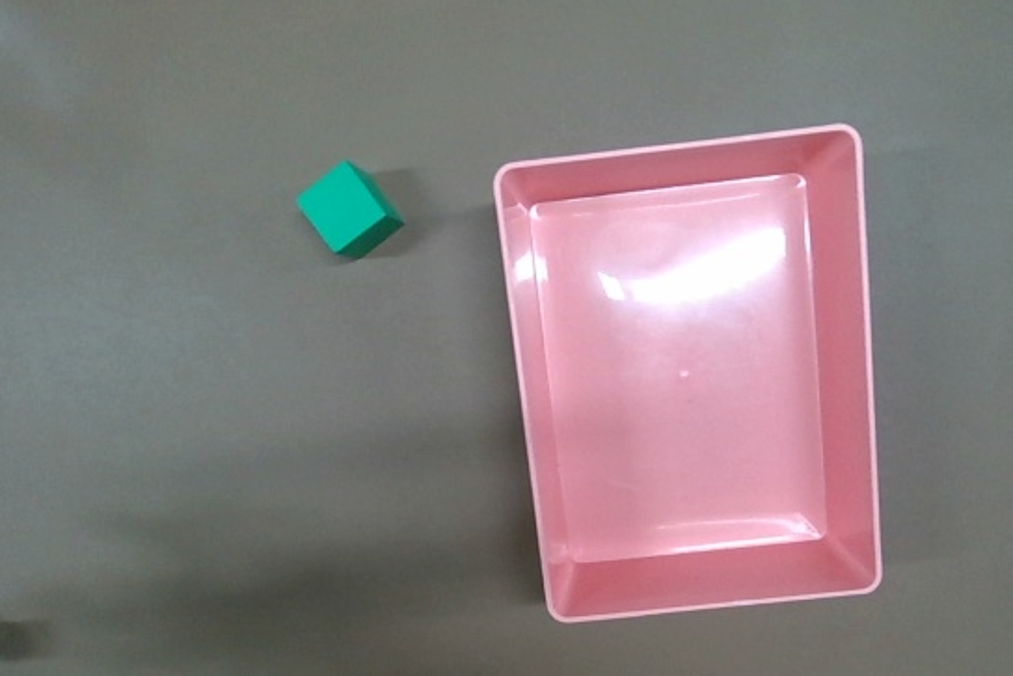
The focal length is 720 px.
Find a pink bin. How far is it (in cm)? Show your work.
Location: (848, 369)
Endpoints: (675, 146), (728, 605)
Size in pixels = √((728 - 675)² + (605 - 146)²) = 462 px
Actual size ≈ 32.4 cm
Depth = focal length × actual size / size in pixels = 720 × 32.4 / 462 = 50.5 cm
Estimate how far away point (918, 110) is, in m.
0.549
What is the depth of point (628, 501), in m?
0.609
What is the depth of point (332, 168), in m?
0.566
